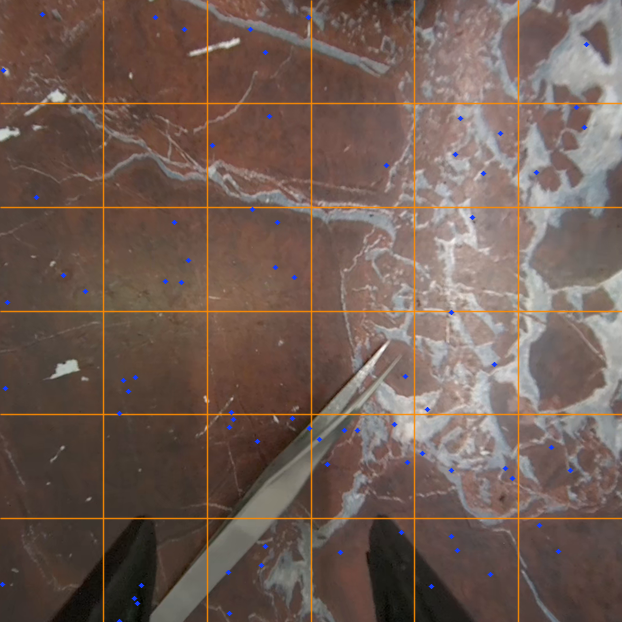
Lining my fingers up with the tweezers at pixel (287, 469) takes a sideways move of 0.009 metres right.
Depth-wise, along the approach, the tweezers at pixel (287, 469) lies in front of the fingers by 0.030 metres.
